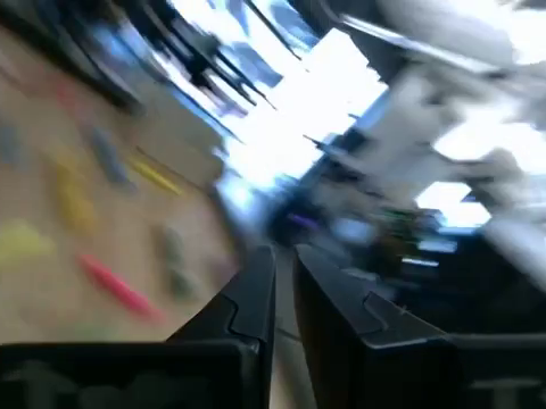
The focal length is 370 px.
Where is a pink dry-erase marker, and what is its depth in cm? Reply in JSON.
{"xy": [134, 300], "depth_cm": 34.0}
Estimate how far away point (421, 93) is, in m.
3.92
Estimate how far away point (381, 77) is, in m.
4.04
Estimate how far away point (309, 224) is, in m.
4.01
